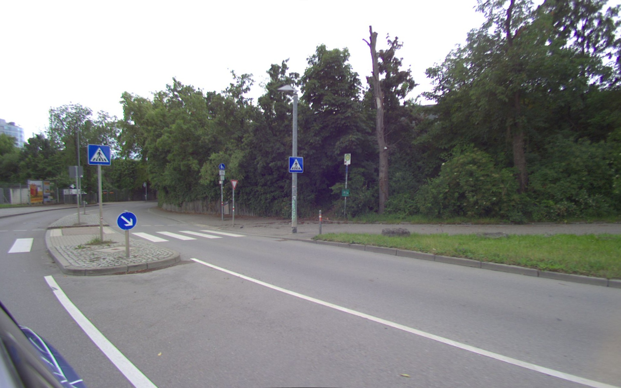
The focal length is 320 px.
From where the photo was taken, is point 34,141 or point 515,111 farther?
point 34,141

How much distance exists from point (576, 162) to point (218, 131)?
66.5 feet

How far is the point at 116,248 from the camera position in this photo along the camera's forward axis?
966 cm

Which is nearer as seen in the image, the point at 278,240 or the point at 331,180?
the point at 278,240

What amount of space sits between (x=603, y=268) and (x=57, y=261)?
11.6 meters

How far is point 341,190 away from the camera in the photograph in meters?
17.5

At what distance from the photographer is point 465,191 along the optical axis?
14.2 metres

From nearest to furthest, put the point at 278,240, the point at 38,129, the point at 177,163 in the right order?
1. the point at 278,240
2. the point at 177,163
3. the point at 38,129

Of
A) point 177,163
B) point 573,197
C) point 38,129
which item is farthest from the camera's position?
point 38,129

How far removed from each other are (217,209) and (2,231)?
39.7ft

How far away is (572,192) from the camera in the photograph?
1319 cm

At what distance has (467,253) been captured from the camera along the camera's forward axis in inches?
292

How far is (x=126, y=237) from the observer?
44.0 feet

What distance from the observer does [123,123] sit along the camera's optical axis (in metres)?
41.7

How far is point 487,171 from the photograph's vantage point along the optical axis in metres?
13.7

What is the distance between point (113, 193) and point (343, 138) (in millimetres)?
57590

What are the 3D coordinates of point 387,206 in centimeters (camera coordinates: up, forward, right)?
(-64, 1617, 413)

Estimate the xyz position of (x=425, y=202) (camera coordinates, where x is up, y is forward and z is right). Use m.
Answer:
(-0.45, 15.02, 5.58)

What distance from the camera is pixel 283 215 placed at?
20400mm

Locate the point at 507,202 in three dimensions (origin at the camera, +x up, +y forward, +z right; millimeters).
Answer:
(-402, 13553, 8473)

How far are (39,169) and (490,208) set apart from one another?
69.7 m

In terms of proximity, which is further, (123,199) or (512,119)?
(123,199)

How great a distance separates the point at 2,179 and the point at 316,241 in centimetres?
7461
